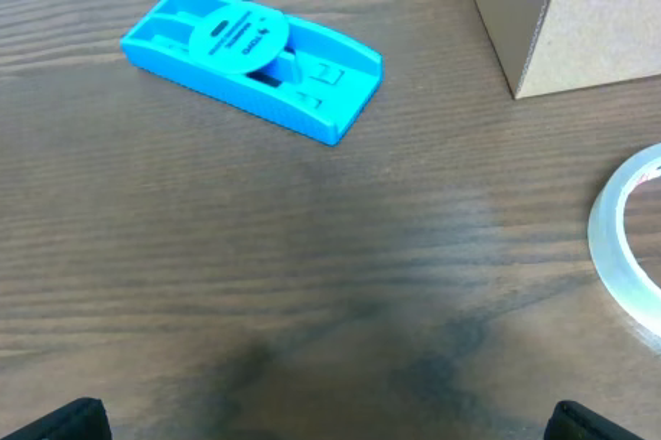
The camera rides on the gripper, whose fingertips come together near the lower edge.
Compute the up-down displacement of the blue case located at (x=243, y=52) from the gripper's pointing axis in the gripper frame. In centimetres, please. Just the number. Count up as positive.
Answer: +6.2
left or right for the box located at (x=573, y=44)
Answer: right
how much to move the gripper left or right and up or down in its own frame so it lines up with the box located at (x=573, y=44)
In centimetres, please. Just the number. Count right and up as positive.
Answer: +11.5, +6.7
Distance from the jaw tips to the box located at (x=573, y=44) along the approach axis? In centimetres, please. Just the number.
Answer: 16.4
